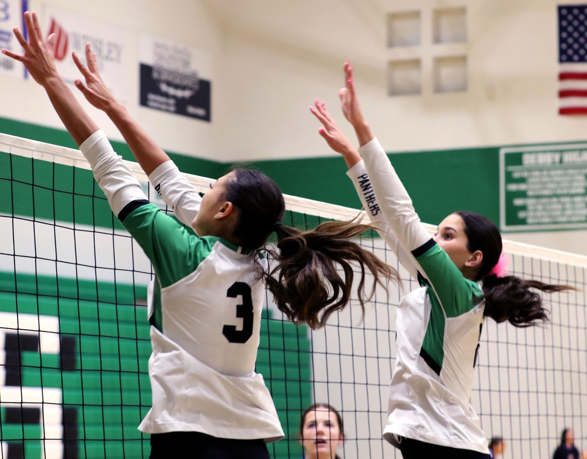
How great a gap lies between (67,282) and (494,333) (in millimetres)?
5160

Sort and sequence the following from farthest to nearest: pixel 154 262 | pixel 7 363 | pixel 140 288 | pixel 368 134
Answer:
pixel 140 288 → pixel 7 363 → pixel 368 134 → pixel 154 262

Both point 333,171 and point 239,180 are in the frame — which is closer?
point 239,180

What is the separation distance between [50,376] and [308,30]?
266 inches

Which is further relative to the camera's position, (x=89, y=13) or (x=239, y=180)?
(x=89, y=13)

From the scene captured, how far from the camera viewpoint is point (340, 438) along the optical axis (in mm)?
8650

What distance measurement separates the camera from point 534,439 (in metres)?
16.6

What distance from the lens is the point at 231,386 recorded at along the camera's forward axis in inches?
160

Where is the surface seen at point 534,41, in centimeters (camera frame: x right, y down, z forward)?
(292, -228, 1807)

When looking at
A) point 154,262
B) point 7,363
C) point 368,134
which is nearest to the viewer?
point 154,262

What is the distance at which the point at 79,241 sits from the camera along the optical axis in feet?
51.6

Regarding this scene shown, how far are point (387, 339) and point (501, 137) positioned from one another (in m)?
3.29

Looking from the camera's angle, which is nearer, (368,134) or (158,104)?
(368,134)

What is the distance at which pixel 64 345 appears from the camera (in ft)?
50.6

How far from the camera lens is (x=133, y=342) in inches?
683

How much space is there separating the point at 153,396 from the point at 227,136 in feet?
52.9

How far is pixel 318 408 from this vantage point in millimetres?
10877

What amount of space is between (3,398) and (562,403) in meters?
6.19

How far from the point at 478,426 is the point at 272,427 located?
4.73 ft

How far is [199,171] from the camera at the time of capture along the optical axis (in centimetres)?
1910

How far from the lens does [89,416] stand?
15.7 metres

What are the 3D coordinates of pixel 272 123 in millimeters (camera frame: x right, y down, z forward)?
(-272, -1400, 19760)

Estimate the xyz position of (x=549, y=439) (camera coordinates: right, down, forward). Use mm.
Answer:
(2808, 2303, 16364)
